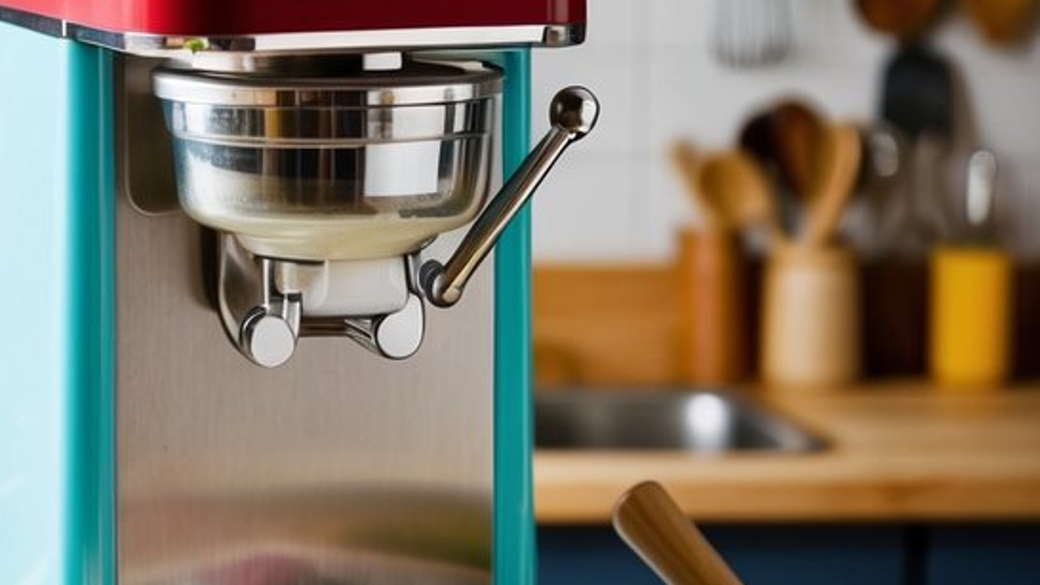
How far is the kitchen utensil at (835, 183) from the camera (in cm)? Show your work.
Opposite edges: (851, 121), (815, 246)
True span ≈ 14.4 cm
Span in pixels = √((851 − 815)² + (246 − 121)²) = 130 px
Focal length ≈ 2950 px
Distance from the camera = focal length × true span ÷ span in pixels = 2950 × 14.4 ÷ 130 = 326.8 cm
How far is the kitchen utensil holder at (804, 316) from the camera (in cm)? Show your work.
Opposite edges: (810, 242), (810, 392)
True span ≈ 16.4 cm
Span in pixels = 392 − 242 = 150 px
Distance from the camera = focal length × true span ÷ span in pixels = 2950 × 16.4 ÷ 150 = 322.5 cm
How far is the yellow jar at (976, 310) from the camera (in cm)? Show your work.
Opposite edges: (971, 245), (971, 392)
True span ≈ 16.2 cm
Span in pixels = 392 − 245 = 147 px
Distance from the camera = focal length × true span ÷ span in pixels = 2950 × 16.2 ÷ 147 = 325.1 cm
